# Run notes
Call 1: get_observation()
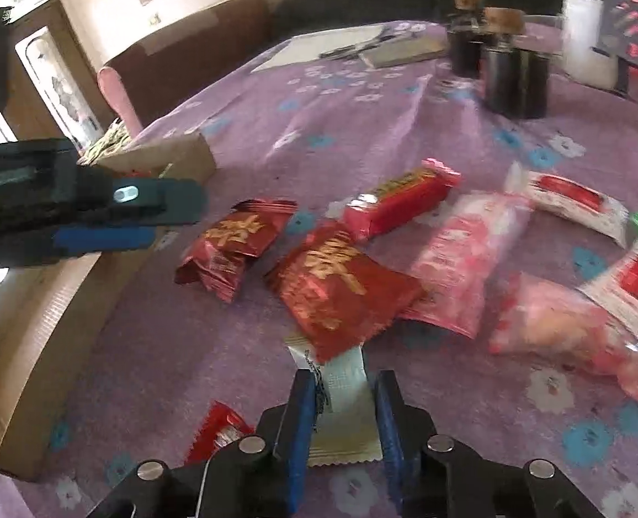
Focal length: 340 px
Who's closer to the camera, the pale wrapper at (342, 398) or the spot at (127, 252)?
pale wrapper at (342, 398)
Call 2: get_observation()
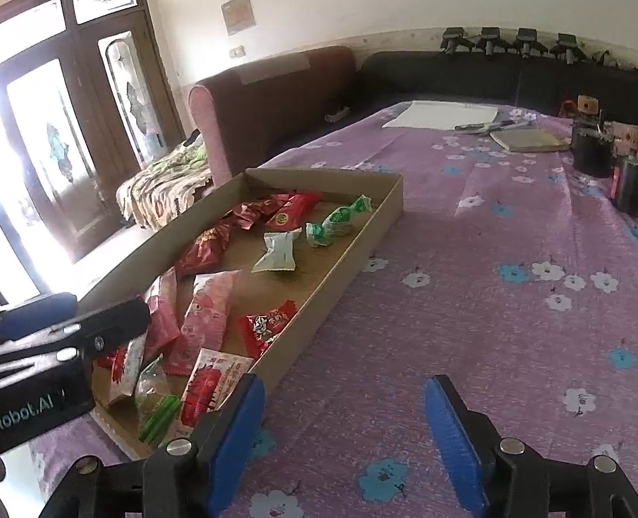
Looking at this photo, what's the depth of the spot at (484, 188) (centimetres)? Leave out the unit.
32.7
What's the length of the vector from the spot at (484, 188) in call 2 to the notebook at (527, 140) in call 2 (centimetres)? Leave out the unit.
20.5
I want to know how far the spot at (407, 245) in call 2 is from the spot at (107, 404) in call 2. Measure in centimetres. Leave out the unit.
26.7
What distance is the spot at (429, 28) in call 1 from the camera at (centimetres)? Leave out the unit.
45.4
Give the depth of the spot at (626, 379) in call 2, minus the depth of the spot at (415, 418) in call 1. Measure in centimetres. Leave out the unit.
4.3
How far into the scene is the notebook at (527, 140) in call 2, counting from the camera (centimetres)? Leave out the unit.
42.9
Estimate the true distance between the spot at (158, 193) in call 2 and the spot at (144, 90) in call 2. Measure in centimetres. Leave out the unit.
159.0
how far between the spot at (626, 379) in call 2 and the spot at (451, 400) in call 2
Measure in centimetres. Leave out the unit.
15.0
